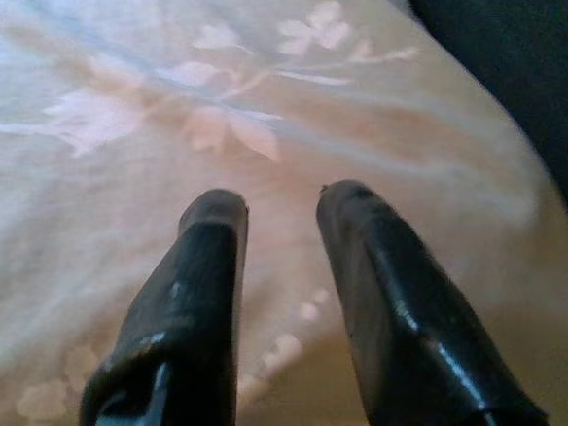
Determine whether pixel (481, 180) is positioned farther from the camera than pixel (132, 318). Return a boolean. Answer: True
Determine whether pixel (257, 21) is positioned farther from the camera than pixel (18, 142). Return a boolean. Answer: True
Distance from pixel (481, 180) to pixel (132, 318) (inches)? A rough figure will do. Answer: Approx. 6 in.
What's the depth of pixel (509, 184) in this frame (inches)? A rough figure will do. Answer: Approx. 6 in.
